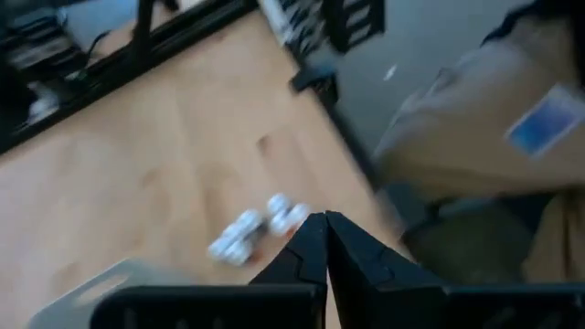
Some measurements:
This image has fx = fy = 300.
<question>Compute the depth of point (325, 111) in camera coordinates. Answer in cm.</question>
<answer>38.2</answer>
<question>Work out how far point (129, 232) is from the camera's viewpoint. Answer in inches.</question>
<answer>15.6</answer>
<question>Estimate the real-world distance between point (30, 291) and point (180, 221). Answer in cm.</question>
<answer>24.3</answer>
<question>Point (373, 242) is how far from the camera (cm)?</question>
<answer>7.9</answer>
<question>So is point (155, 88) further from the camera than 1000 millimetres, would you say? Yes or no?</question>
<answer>No</answer>
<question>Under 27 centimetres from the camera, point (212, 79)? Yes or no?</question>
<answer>No</answer>
